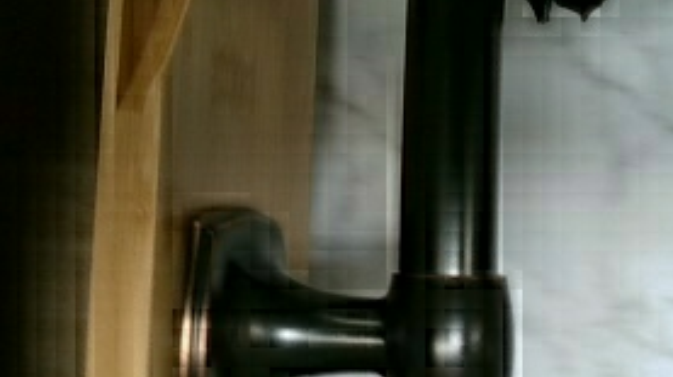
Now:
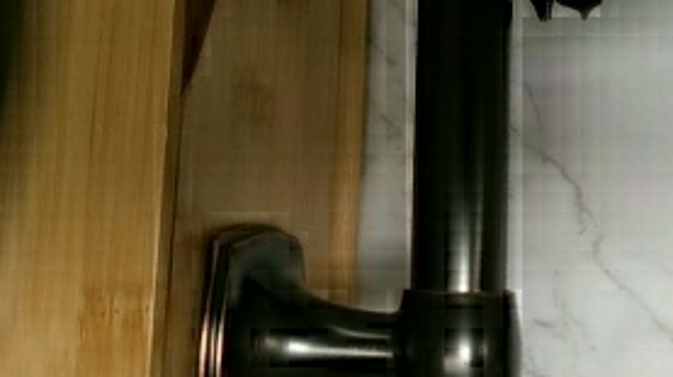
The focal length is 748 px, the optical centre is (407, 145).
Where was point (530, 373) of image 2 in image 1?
hidden
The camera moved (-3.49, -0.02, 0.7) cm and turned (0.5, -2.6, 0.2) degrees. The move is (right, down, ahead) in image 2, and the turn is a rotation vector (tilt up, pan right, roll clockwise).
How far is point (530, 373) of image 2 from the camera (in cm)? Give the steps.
Same point in image 1: hidden, so can't triangulate
Depth by eye ≈ 23.4 cm
